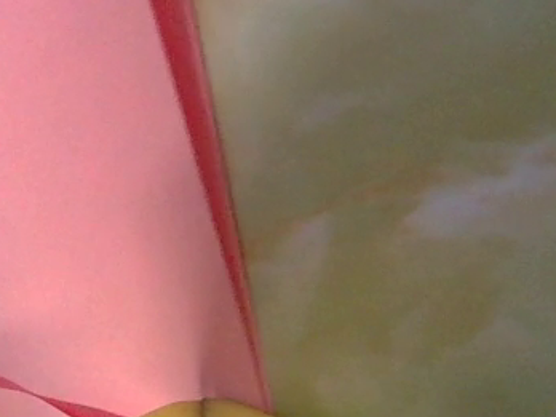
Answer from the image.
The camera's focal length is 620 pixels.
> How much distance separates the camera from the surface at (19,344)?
13.1 cm from the camera.
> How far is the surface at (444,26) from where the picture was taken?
Around 5.3 cm.
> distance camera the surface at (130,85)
Roughly 7.7 cm from the viewpoint.
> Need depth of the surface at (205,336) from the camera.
It's 8.8 cm away.
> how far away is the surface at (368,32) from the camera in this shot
Estimated at 5.7 cm.
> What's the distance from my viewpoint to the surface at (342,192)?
6.5 cm, roughly.
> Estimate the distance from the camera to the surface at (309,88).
6.2 cm or so.
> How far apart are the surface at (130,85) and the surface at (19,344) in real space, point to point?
That's roughly 8.0 cm.
